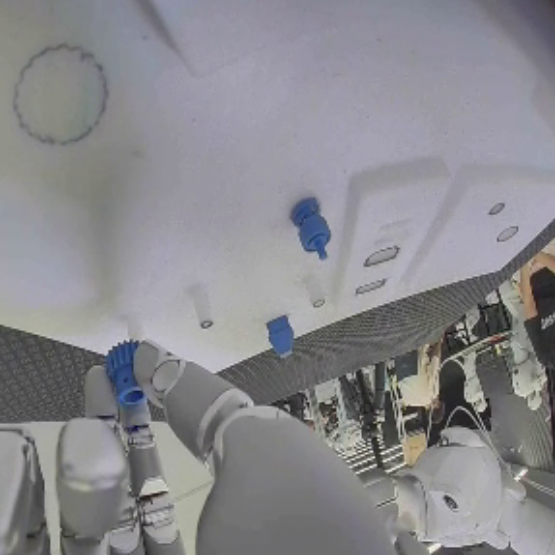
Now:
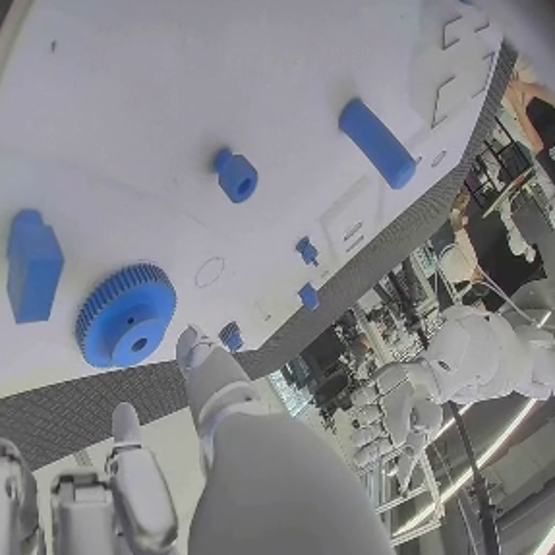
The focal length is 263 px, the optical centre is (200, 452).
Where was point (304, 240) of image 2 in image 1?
[312, 202]
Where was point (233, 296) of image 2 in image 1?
[140, 240]
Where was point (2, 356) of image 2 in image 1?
out of view
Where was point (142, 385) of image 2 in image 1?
out of view
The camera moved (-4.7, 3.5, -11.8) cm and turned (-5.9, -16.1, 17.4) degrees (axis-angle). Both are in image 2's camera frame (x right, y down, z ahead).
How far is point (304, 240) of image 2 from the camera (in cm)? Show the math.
In image 1: (312, 202)
Lens distortion: too large to triangulate
Depth by eye ~ 18.2 cm
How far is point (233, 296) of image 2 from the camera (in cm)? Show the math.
In image 1: (140, 240)
Lens distortion: too large to triangulate
Depth by eye ~ 20.7 cm
